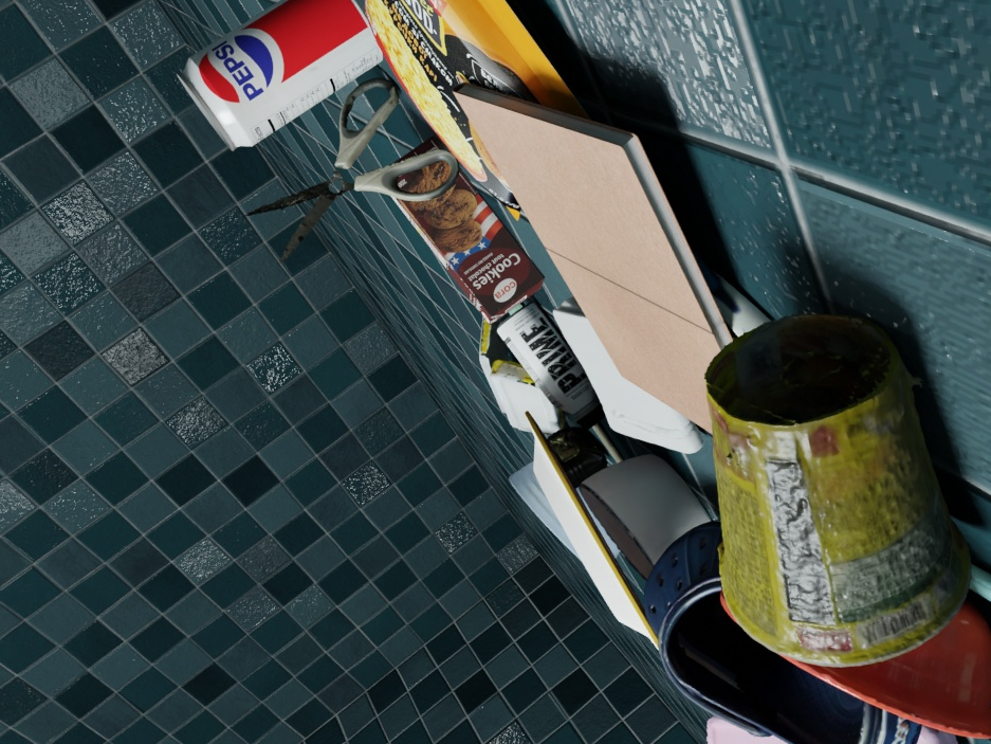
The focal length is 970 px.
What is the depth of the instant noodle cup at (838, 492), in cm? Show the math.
Edge pixels: (836, 315), (836, 668)
Real size across the view ≈ 13.6 cm
Apparent size = 668 − 315 = 353 px
Depth = focal length × real size / apparent size = 970 × 13.6 / 353 = 37.4 cm
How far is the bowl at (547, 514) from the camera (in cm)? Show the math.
Edge pixels: (520, 468), (616, 557)
Real size across the view ≈ 14.3 cm
Apparent size = √((616 − 520)² + (557 − 468)²) = 131 px
Depth = focal length × real size / apparent size = 970 × 14.3 / 131 = 105.9 cm
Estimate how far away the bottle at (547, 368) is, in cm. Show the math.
Edge pixels: (513, 311), (588, 416)
Real size across the view ≈ 10.9 cm
Apparent size = √((588 − 513)² + (416 − 311)²) = 129 px
Depth = focal length × real size / apparent size = 970 × 10.9 / 129 = 82.0 cm
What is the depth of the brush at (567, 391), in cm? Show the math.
Edge pixels: (512, 313), (622, 460)
Real size across the view ≈ 17.2 cm
Apparent size = √((622 − 512)² + (460 − 313)²) = 184 px
Depth = focal length × real size / apparent size = 970 × 17.2 / 184 = 90.7 cm
